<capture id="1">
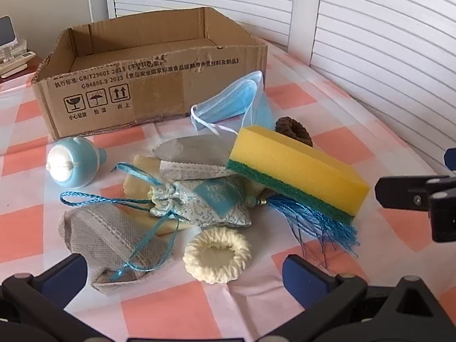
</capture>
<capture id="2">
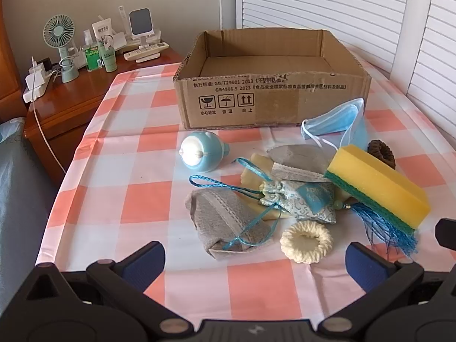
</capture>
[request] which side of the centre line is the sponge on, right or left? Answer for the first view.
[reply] Right
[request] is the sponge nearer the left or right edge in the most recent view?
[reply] Right
